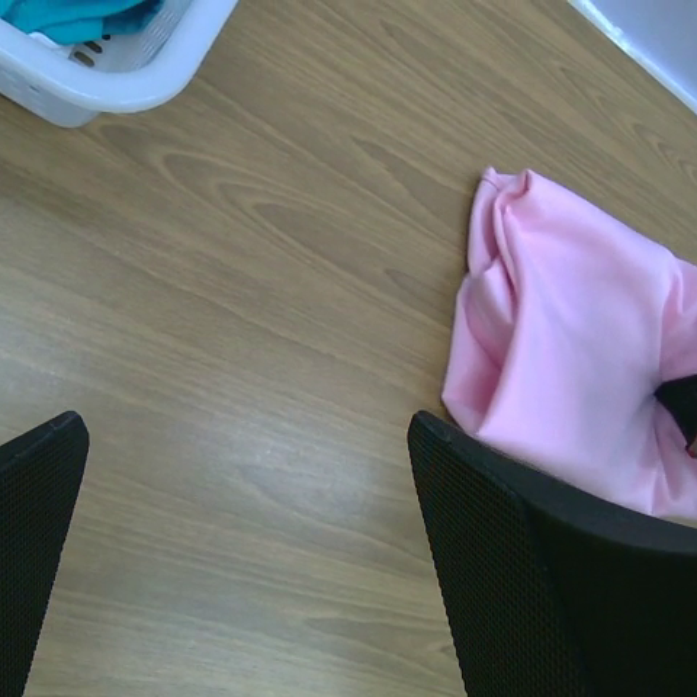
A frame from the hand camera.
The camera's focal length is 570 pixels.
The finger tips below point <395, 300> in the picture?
yes
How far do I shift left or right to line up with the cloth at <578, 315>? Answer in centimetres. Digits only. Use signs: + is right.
+22.6
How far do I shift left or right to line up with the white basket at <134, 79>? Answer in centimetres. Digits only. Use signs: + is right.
-4.1
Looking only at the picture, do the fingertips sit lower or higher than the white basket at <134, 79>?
lower
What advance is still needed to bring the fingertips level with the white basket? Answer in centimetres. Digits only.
12.1
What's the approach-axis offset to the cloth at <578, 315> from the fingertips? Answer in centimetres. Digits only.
19.5
